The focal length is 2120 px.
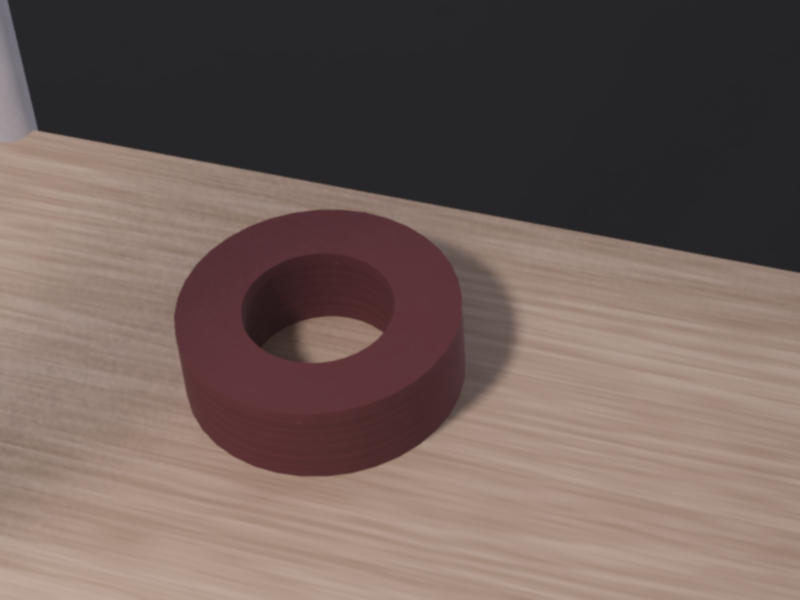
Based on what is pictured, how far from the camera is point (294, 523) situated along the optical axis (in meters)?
0.422

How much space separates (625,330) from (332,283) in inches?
2.51

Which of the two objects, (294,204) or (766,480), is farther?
(294,204)

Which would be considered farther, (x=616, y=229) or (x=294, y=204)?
(x=616, y=229)

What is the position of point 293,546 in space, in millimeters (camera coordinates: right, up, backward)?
(-21, -49, -418)

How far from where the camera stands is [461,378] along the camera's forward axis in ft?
1.454

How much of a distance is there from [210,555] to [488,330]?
0.268ft

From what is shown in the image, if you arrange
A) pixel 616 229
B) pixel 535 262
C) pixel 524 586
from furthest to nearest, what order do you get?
pixel 616 229 > pixel 535 262 > pixel 524 586

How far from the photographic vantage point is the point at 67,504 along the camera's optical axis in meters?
0.429

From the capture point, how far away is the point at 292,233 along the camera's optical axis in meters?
0.454

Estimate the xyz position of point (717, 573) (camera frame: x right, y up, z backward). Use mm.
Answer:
(61, -53, -407)

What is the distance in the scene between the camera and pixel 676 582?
0.406m

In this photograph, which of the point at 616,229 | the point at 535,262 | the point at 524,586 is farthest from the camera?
the point at 616,229

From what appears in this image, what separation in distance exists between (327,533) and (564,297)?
0.081 metres

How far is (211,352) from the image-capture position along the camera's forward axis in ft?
1.412

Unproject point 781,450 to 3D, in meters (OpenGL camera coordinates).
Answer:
(0.077, -0.030, -0.428)

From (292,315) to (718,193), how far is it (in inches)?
20.47

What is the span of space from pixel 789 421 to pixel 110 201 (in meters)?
0.166

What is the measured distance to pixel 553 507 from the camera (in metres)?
0.421

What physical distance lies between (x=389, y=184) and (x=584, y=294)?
50.9 cm

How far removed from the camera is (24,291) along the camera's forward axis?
47.4cm

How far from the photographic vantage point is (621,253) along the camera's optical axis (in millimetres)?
471

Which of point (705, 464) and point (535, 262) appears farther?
point (535, 262)
